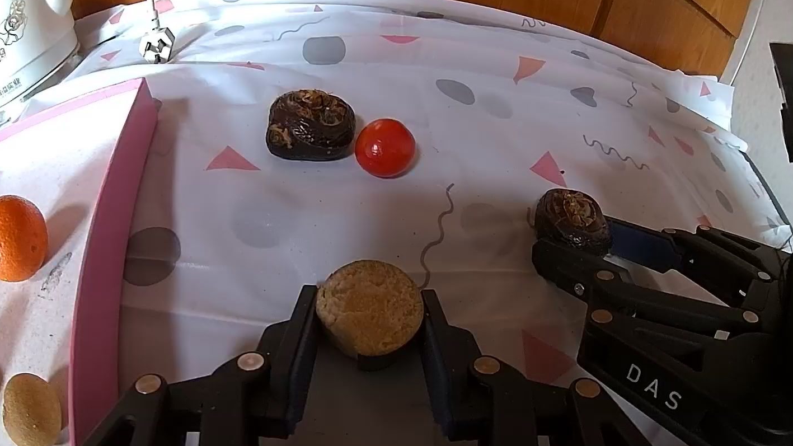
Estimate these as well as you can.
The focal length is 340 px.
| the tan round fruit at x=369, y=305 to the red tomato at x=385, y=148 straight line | 81 mm |
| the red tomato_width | 30 mm |
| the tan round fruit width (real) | 31 mm |
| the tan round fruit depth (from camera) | 99 mm |
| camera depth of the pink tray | 104 mm |
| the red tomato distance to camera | 157 mm |
